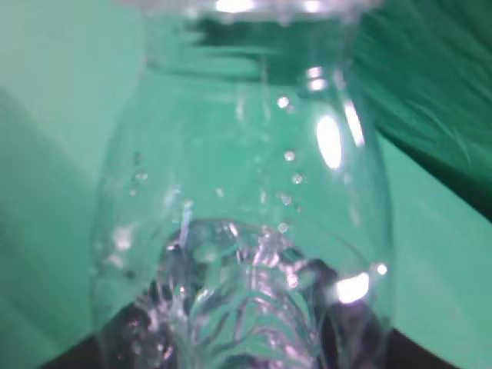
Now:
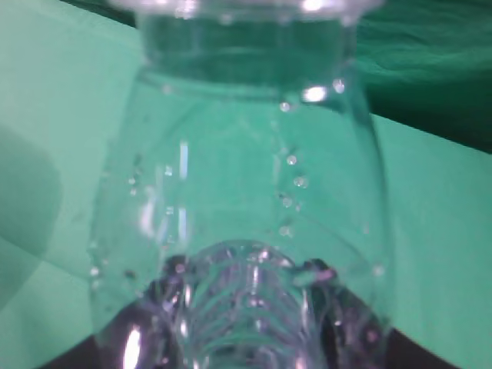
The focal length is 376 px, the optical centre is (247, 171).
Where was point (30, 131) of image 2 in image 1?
[65, 143]
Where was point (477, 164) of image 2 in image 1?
out of view
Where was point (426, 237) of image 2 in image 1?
out of view
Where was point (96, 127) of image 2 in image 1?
[154, 154]
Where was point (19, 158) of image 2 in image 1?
[48, 188]
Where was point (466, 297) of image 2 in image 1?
out of view
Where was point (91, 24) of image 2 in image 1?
out of view
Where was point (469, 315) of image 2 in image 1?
out of view
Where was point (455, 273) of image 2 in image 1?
out of view
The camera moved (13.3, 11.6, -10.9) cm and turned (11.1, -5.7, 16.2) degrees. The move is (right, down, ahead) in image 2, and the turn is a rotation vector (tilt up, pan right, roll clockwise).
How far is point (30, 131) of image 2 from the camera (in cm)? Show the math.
In image 1: (65, 143)
Lens distortion: small
Without the rotation = (65, 143) rotated by (-11.1, 5.7, -16.2) degrees = (116, 261)
Disparity in y = 261 - 131 = 130 px
Pixels from centre = 261 - 171 = 90 px
Depth = (focal length * move down - pixels from centre * move ahead) / disparity = (376 * 11.6 - 90 * (-10.9)) / 130 = (4361.6 - (-981)) / 130 = 5342.6 / 130 = 41.1 cm
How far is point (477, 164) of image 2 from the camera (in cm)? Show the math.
In image 1: out of view, so can't triangulate
Depth: about 43.9 cm
